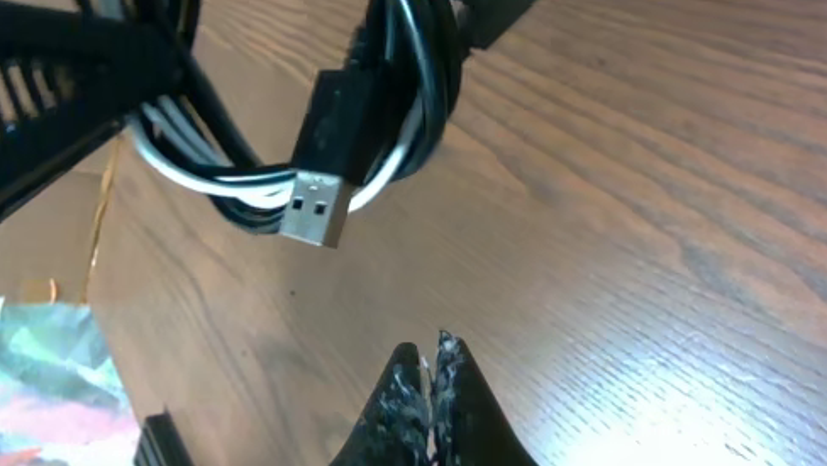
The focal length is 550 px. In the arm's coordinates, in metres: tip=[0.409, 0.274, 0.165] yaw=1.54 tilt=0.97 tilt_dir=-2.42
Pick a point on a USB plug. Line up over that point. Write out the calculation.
USB plug: pixel (314, 214)
Where the gripper would land: (724, 357)
Gap right in the image: about -0.013 m
Gap up in the image: about 0.033 m
Image right, in the arm's axes = (cos(yaw), sin(yaw)) = (cos(1.54), sin(1.54)) = (0.031, 1.000)
Image up, in the arm's axes = (-sin(yaw), cos(yaw)) = (-1.000, 0.031)
Move = gap right * image right + gap up * image up = -0.013 * (0.031, 1.000) + 0.033 * (-1.000, 0.031) = (-0.033, -0.012) m
New position = tip + move = (0.409, 0.274) + (-0.033, -0.012) = (0.376, 0.262) m
Length of the move = sqrt((-0.033)^2 + (-0.012)^2) = 0.035 m
Lined up before the move (within 0.02 m)? 0.035 >= 0.02, so no
